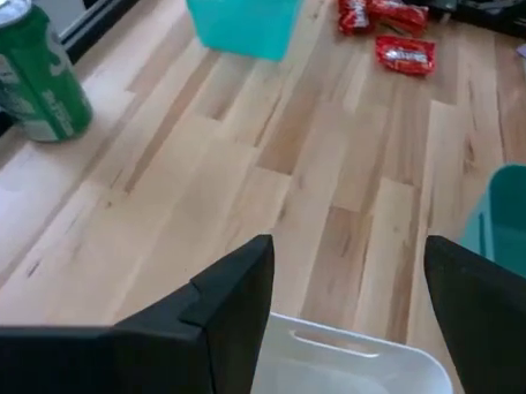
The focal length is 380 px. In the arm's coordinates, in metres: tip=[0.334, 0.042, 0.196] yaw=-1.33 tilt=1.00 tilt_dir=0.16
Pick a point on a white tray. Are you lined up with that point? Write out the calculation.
White tray: at (306, 366)
Where the gripper would land, going straight down: (300, 384)
Error right in the image ≈ 0.004 m
Error up in the image ≈ 0.012 m
Image right, in the arm's axes = (cos(yaw), sin(yaw)) = (cos(-1.33), sin(-1.33)) = (0.238, -0.971)
Image up, in the arm's axes = (-sin(yaw), cos(yaw)) = (0.971, 0.238)
Move = error right · image right + error up · image up = 0.004 · (0.238, -0.971) + 0.012 · (0.971, 0.238) = (0.013, -0.001) m
Goal = tip + move = (0.334, 0.042) + (0.013, -0.001) = (0.347, 0.041) m
Length of the move = √(0.013² + (-0.001)²) = 0.013 m
Lined up (within 0.02 m)? 0.013 < 0.02, so yes
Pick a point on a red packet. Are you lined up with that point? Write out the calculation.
Red packet: at (405, 54)
Where the gripper would land, going straight down: (300, 384)
Error right in the image ≈ 0.125 m
Error up in the image ≈ 0.395 m
Image right, in the arm's axes = (cos(yaw), sin(yaw)) = (cos(-1.33), sin(-1.33)) = (0.238, -0.971)
Image up, in the arm's axes = (-sin(yaw), cos(yaw)) = (0.971, 0.238)
Move = error right · image right + error up · image up = 0.125 · (0.238, -0.971) + 0.395 · (0.971, 0.238) = (0.413, -0.027) m
Goal = tip + move = (0.334, 0.042) + (0.413, -0.027) = (0.747, 0.015) m
Length of the move = √(0.413² + (-0.027)²) = 0.414 m
Lined up (within 0.02 m)? 0.414 ≥ 0.02, so no
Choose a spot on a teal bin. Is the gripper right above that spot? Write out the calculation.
Teal bin: at (252, 35)
Where the gripper would land, going straight down: (300, 384)
Error right in the image ≈ -0.074 m
Error up in the image ≈ 0.365 m
Image right, in the arm's axes = (cos(yaw), sin(yaw)) = (cos(-1.33), sin(-1.33)) = (0.238, -0.971)
Image up, in the arm's axes = (-sin(yaw), cos(yaw)) = (0.971, 0.238)
Move = error right · image right + error up · image up = -0.074 · (0.238, -0.971) + 0.365 · (0.971, 0.238) = (0.337, 0.159) m
Goal = tip + move = (0.334, 0.042) + (0.337, 0.159) = (0.671, 0.201) m
Length of the move = √(0.337² + 0.159²) = 0.373 m
Lined up (within 0.02 m)? 0.373 ≥ 0.02, so no
